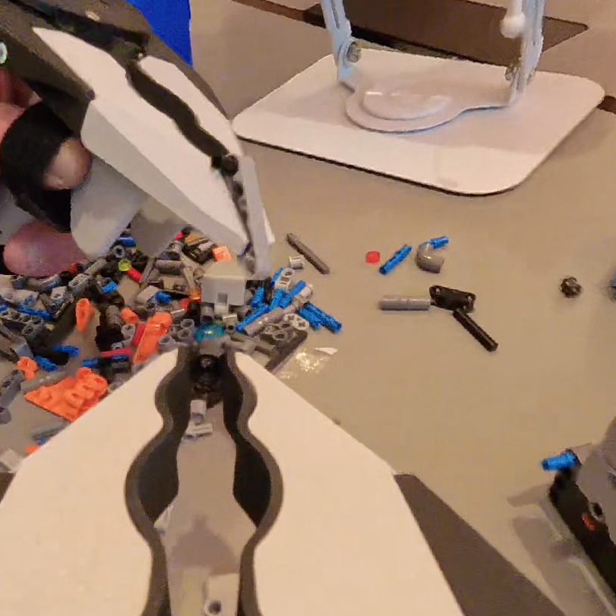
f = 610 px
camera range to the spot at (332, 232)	0.394 metres
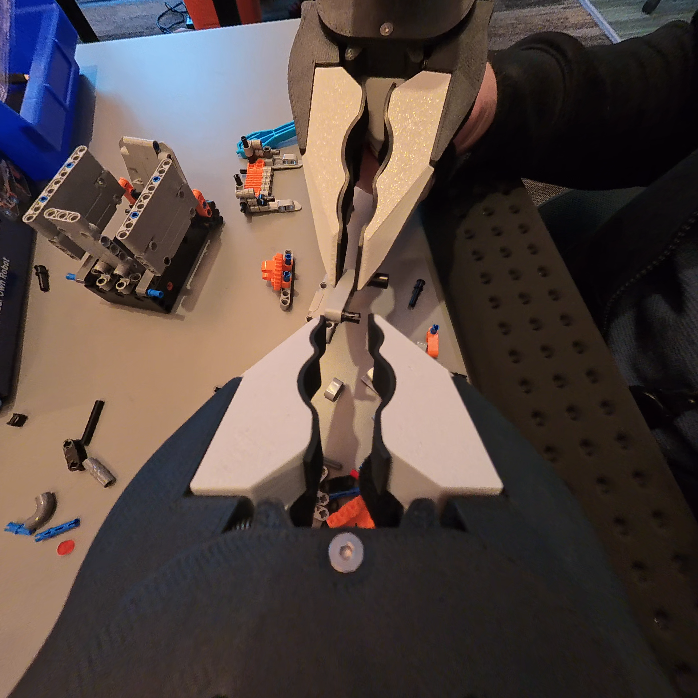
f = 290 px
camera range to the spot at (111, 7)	1.778 metres
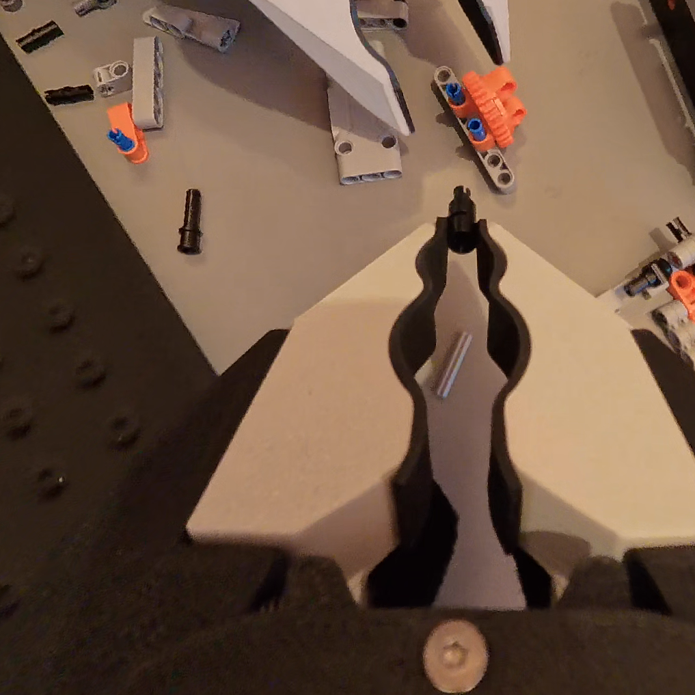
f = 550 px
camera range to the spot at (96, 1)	0.231 metres
